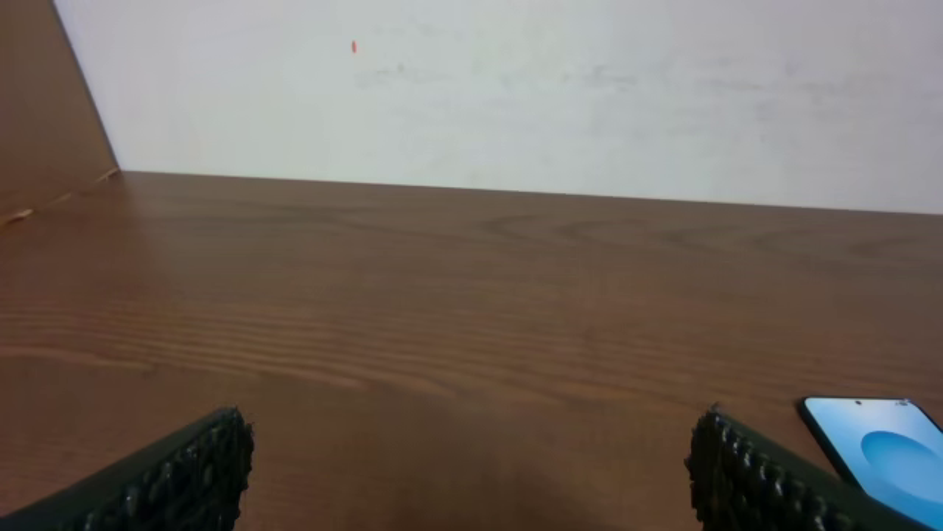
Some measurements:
[request] Would a move to the left bring the gripper in line with the phone?
[reply] no
[request] Approach-axis distance from fingertips to the phone, please. Reply in plain English.
[reply] Along where the gripper points, the separation between its tips and the phone is 14.4 centimeters.
[request] how far is the phone off the gripper line vertically in the hand cam
Reply in plain English.
[reply] In the tool frame, the up-or-down offset from the tool line to the phone is 14.9 centimeters down.
